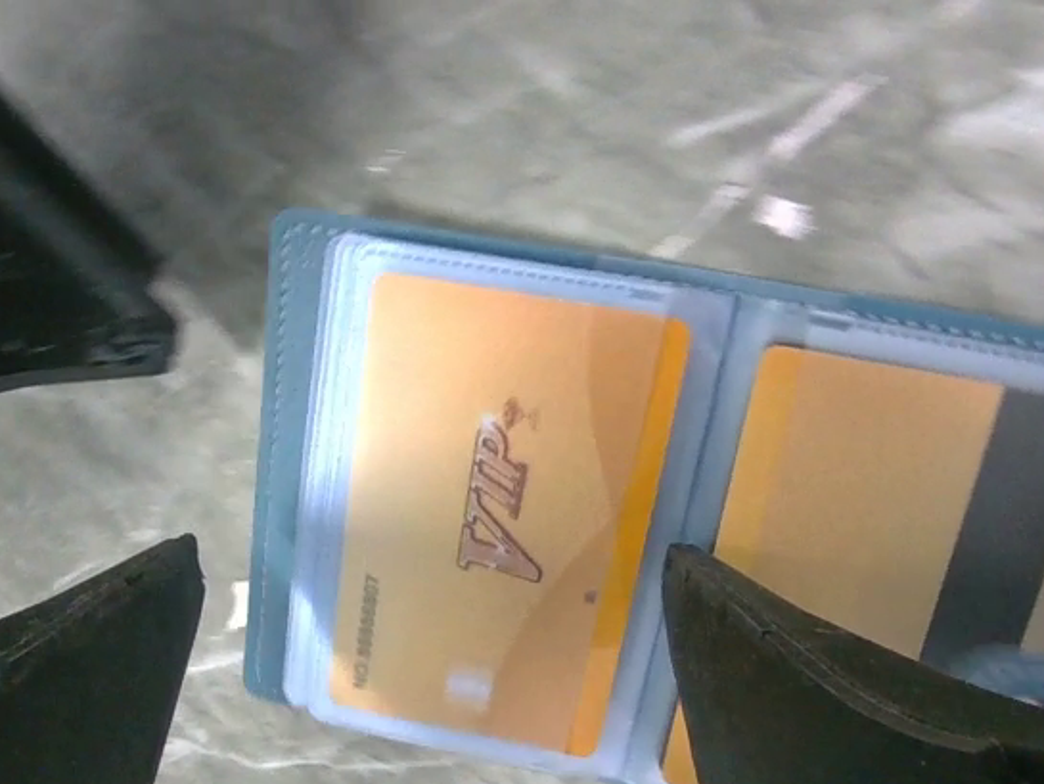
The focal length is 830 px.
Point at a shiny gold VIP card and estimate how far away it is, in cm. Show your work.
Pixel: (520, 384)
Endpoints: (349, 489), (643, 538)
Size in pixels = sqrt((643 - 349)^2 + (538 - 489)^2) = 298 px
True size ≈ 5.5 cm
Distance from the camera = focal length * true size / size in pixels = 830 * 5.5 / 298 = 15.3 cm
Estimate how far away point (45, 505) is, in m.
0.220
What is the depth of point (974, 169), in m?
0.127
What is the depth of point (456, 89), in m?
0.154
